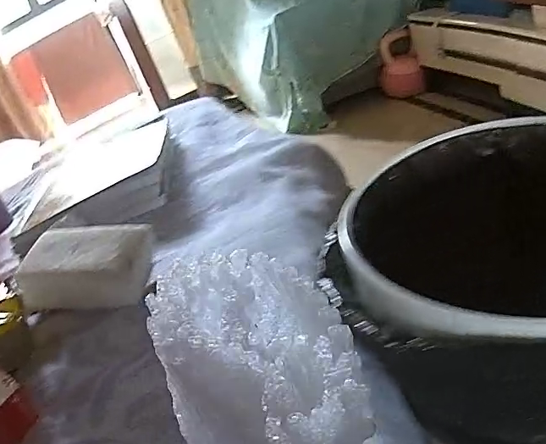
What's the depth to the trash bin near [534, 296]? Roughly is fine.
29 centimeters.
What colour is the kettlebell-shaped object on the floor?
Pink.
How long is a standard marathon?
A standard marathon is about 42.2 kilometres long.
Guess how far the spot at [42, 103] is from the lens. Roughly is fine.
338 centimeters.
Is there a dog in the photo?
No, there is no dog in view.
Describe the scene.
A surface covered with greyish cloth holds a clear, bumpy-edged object, a pale block and what looks like a thick book or stack of papers. A large round container with a dark inside and a pale rim is on the right. Behind them are a green drape, a pink object on the floor and a bright area at the upper left.
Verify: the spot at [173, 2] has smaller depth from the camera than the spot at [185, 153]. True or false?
False.
